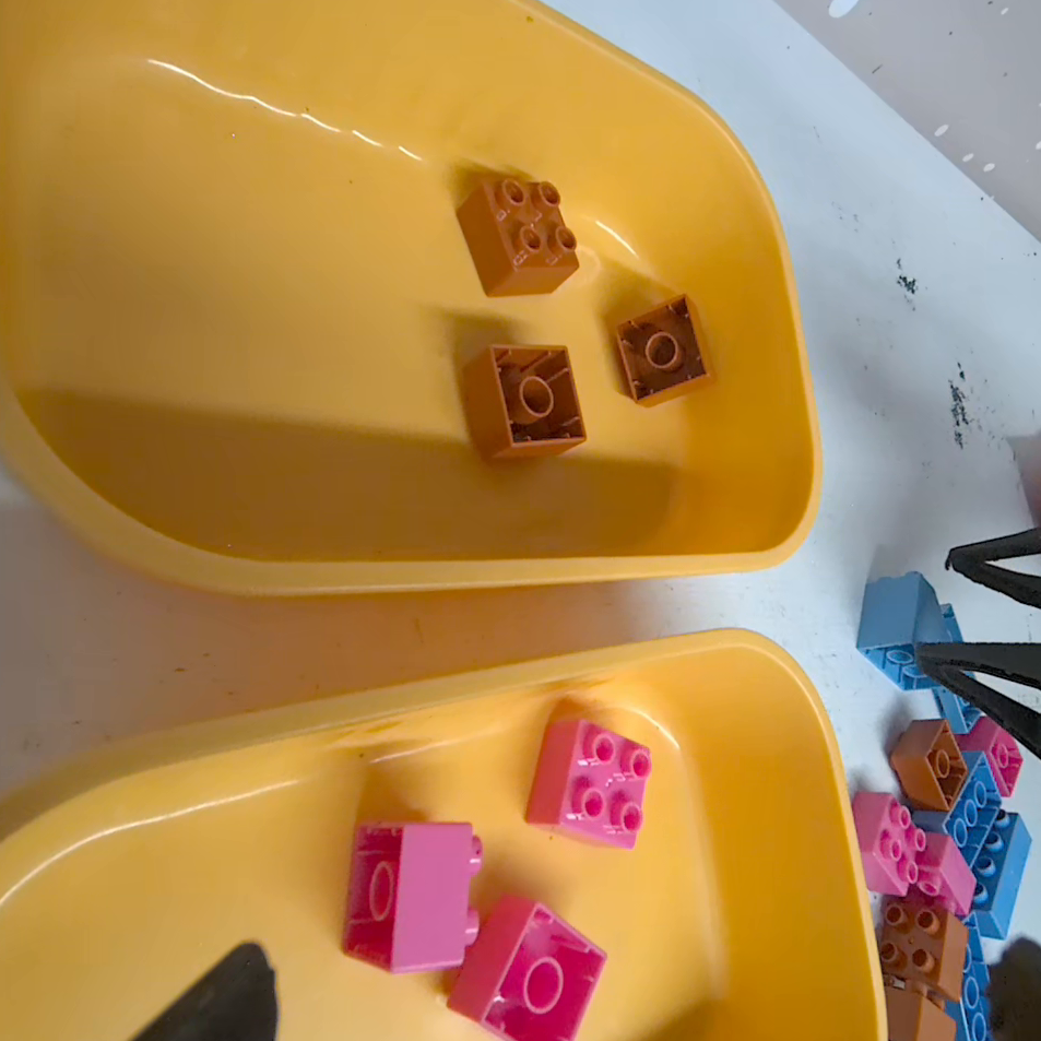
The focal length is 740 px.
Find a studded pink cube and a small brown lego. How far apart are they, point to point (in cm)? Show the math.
Studded pink cube: pixel (587, 782), depth ≈ 23.1 cm
Small brown lego: pixel (521, 240), depth ≈ 25.2 cm
Offset across the image ≈ 16.9 cm
Depth offset = 25.2 - 23.1 = 2.1 cm
Total distance = √(offset across the image² + depth offset²) = √(16.9² + 2.1²) = 17.0 cm
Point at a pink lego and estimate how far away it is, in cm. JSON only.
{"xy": [529, 973], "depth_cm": 20.4}
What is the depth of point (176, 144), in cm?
20.4
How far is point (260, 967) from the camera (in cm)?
9.2
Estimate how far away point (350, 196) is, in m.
0.236
